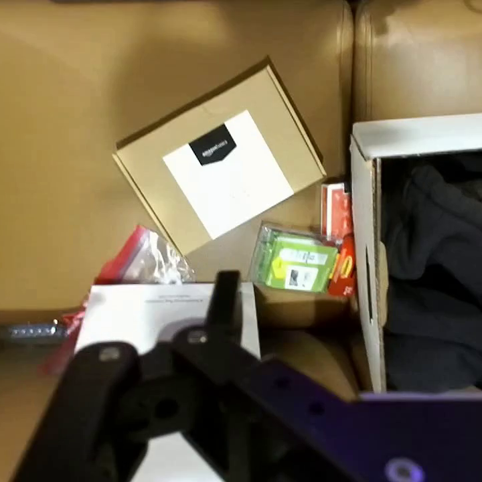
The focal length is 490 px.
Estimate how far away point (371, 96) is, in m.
0.700
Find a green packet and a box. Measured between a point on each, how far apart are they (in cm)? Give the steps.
Green packet: pixel (296, 253), depth ≈ 69.9 cm
Box: pixel (225, 158), depth ≈ 64.7 cm
Offset across the image ≈ 15.9 cm
Depth offset = 69.9 − 64.7 = 5.2 cm
Total distance = √(offset across the image² + depth offset²) = √(15.9² + 5.2²) = 16.7 cm
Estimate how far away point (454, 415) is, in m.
0.092
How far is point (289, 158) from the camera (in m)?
0.654
